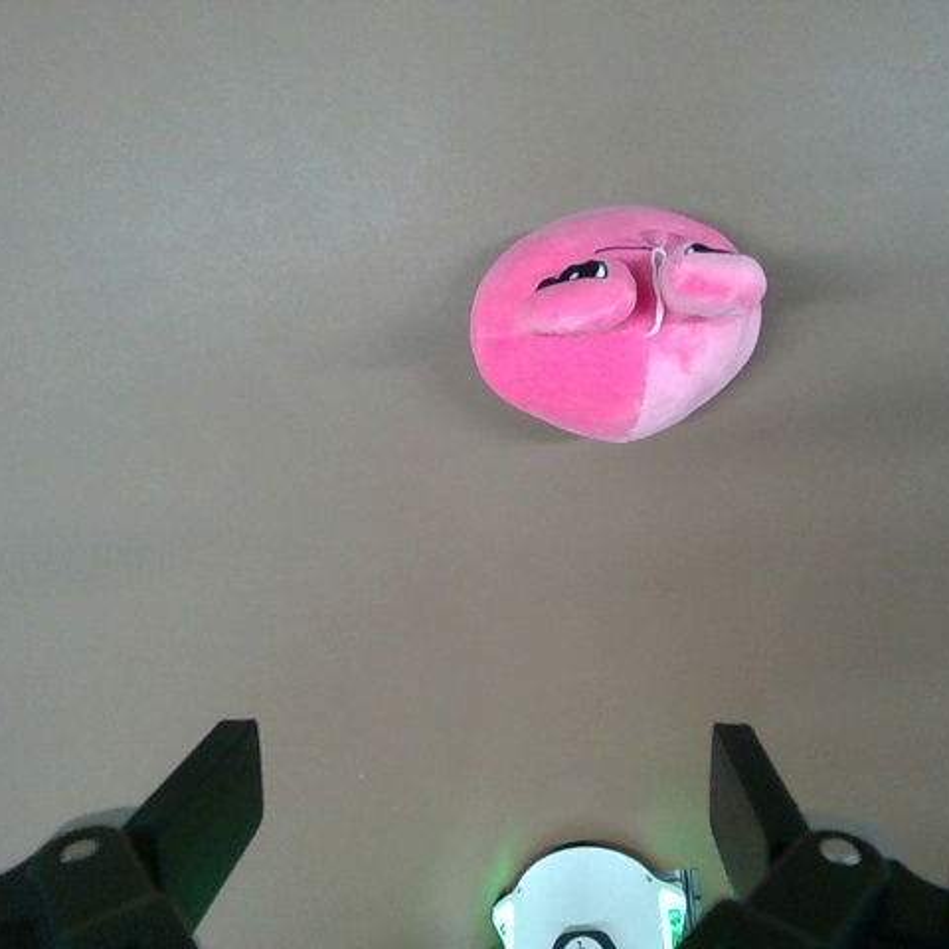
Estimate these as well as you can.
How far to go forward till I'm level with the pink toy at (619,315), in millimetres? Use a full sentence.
Counting only the direction the gripper points, the pink toy at (619,315) is ahead of the jaw tips by 246 millimetres.

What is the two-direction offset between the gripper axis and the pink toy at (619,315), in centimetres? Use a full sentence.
The in-plane displacement from the gripper axis to the pink toy at (619,315) amounts to 5 centimetres right and 13 centimetres up.

